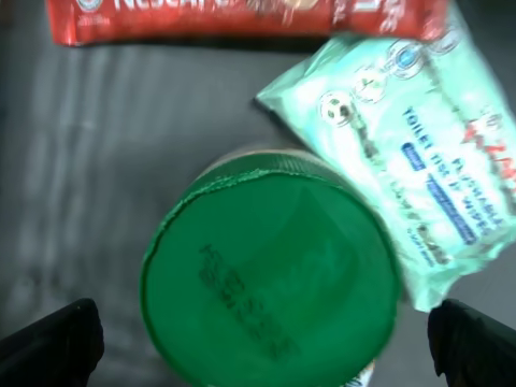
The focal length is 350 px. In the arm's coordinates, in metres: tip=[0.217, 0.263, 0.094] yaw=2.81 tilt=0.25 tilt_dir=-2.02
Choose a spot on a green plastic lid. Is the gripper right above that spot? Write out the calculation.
Green plastic lid: pixel (270, 281)
Spot straight below the gripper: (267, 317)
Offset right in the picture ≈ 0.000 m
Offset up in the picture ≈ 0.015 m
Picture right, in the arm's axes = (cos(yaw), sin(yaw)) = (cos(2.81), sin(2.81)) = (-0.946, 0.326)
Picture up, in the arm's axes = (-sin(yaw), cos(yaw)) = (-0.326, -0.946)
Move = offset right * picture right + offset up * picture up = 0.000 * (-0.946, 0.326) + 0.015 * (-0.326, -0.946) = (-0.005, -0.014) m
New position = tip + move = (0.217, 0.263) + (-0.005, -0.014) = (0.212, 0.249) m
Distance to move = sqrt((-0.005)^2 + (-0.014)^2) = 0.015 m
Lined up (within 0.02 m)? 0.015 < 0.02, so yes
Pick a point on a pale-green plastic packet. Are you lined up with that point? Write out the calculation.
Pale-green plastic packet: pixel (431, 152)
Spot straight below the gripper: (267, 317)
Offset right in the picture ≈ 0.064 m
Offset up in the picture ≈ 0.041 m
Picture right, in the arm's axes = (cos(yaw), sin(yaw)) = (cos(2.81), sin(2.81)) = (-0.946, 0.326)
Picture up, in the arm's axes = (-sin(yaw), cos(yaw)) = (-0.326, -0.946)
Move = offset right * picture right + offset up * picture up = 0.064 * (-0.946, 0.326) + 0.041 * (-0.326, -0.946) = (-0.074, -0.018) m
New position = tip + move = (0.217, 0.263) + (-0.074, -0.018) = (0.143, 0.245) m
Distance to move = sqrt((-0.074)^2 + (-0.018)^2) = 0.076 m
Lined up (within 0.02 m)? 0.076 >= 0.02, so no
